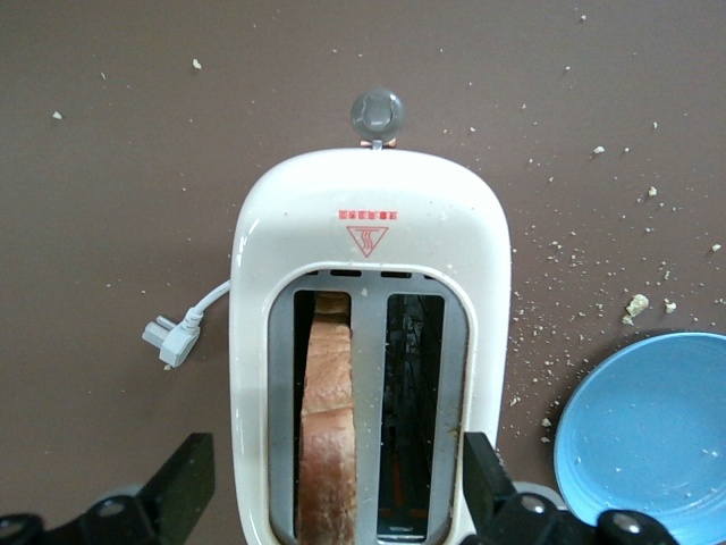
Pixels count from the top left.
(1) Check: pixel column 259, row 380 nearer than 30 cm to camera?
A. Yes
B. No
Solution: A. Yes
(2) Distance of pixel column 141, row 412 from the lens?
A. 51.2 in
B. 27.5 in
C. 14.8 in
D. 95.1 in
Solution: C. 14.8 in
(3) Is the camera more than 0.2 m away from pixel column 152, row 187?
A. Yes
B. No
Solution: A. Yes
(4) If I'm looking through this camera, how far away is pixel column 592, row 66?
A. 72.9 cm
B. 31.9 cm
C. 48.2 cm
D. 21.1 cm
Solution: B. 31.9 cm
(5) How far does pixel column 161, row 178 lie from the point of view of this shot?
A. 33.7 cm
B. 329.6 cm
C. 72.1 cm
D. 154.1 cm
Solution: A. 33.7 cm
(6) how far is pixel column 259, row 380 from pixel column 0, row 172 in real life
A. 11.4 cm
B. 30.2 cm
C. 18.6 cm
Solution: B. 30.2 cm
